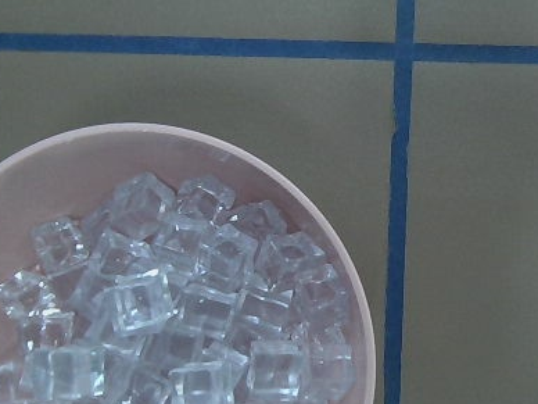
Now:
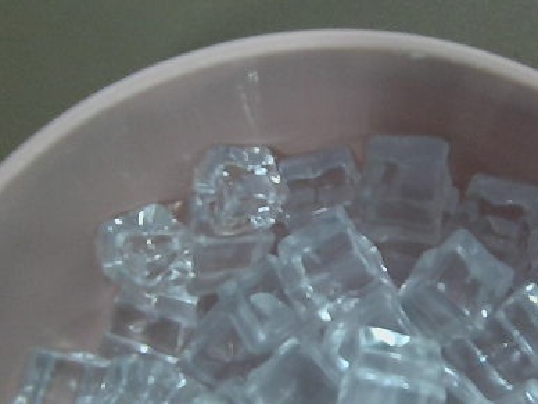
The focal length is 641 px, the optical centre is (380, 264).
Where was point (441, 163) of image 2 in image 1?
[156, 183]
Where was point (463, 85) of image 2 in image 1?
[109, 141]
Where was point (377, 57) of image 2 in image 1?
[59, 147]
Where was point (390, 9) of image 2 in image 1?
[129, 114]
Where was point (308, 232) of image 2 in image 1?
[102, 249]
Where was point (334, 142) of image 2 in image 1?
[102, 197]
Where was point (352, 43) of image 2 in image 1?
[42, 147]
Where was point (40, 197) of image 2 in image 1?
out of view
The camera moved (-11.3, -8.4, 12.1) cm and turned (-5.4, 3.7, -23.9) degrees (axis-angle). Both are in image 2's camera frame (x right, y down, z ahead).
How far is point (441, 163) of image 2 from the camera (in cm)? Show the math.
Match in image 1: (156, 183)
Lens distortion: small
With the camera's turn undone = (156, 183) rotated by (5.4, -3.7, 23.9) degrees = (172, 23)
Shift in x = 172 - 441 = -269 px
Pixels from centre = 172 - 380 = -208 px
Depth = (focal length * move right - pixels from centre * move ahead) / shift = (641 * (-11.3) - (-208) * 12.1) / (-269) = (-7243.3 - (-2516.8)) / (-269) = -4726.5 / (-269) = 17.6 cm
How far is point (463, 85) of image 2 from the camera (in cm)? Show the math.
Match in image 1: (109, 141)
Lens distortion: small
With the camera's turn undone = (109, 141) rotated by (5.4, -3.7, 23.9) degrees = (142, -41)
Shift in x = 142 - 463 = -321 px
Pixels from centre = 142 - 380 = -238 px
Depth = (focal length * move right - pixels from centre * move ahead) / shift = (641 * (-11.3) - (-238) * 12.1) / (-321) = (-7243.3 - (-2879.8)) / (-321) = -4363.5 / (-321) = 13.6 cm
